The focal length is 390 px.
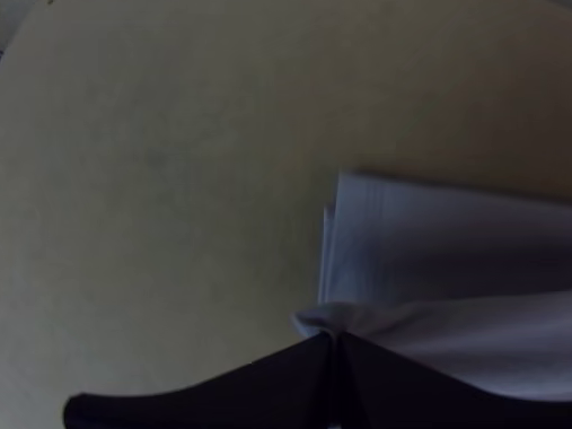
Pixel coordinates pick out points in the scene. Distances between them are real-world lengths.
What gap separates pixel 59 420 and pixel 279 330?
0.127 m

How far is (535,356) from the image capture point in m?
0.143

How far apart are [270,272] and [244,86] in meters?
0.108

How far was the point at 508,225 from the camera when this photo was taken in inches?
6.68

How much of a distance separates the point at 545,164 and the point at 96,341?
10.34 inches

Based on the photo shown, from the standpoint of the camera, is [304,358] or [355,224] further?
[355,224]

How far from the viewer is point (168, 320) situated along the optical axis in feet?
0.558

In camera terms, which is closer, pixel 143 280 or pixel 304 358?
pixel 304 358

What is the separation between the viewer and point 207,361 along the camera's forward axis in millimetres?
163

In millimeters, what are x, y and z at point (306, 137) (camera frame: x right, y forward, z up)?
(10, 201, 40)

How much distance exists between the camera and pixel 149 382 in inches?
6.30

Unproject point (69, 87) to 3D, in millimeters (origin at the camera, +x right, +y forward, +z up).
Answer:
(-149, 227, 87)

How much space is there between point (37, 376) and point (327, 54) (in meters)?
0.244

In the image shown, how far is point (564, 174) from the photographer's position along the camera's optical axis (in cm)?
18.9

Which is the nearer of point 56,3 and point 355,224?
point 355,224

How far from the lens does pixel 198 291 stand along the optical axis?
0.174 metres

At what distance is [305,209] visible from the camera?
0.186 m
